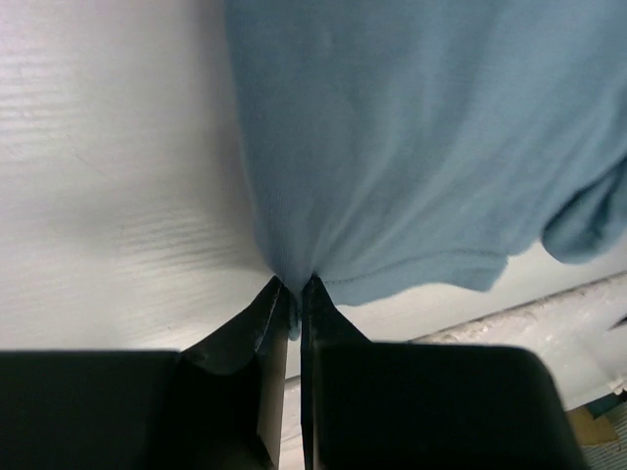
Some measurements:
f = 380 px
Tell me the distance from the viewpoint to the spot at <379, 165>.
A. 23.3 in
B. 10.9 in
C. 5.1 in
C
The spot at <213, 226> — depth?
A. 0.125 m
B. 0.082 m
A
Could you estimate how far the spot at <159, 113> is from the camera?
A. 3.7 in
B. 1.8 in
A
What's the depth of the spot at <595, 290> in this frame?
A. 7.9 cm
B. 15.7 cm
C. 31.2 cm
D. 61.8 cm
C
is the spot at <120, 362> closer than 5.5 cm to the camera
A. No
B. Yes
B
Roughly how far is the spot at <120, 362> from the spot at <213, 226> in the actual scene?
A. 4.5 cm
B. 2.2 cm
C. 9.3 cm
C
